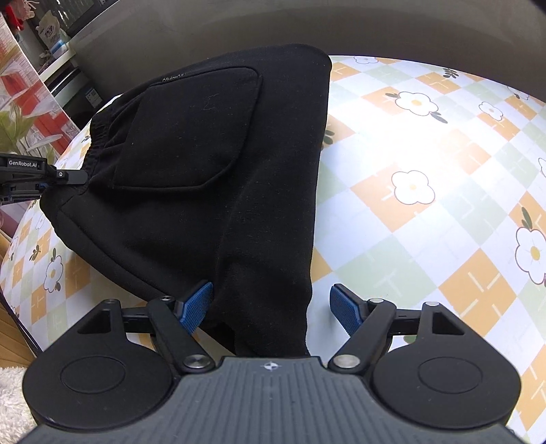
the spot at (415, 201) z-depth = 168 millimetres
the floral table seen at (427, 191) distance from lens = 169 millimetres
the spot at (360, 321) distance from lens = 88 millimetres
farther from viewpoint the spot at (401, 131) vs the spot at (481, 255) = the spot at (401, 131)
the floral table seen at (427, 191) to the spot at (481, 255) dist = 66 millimetres
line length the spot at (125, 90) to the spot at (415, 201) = 1144 millimetres
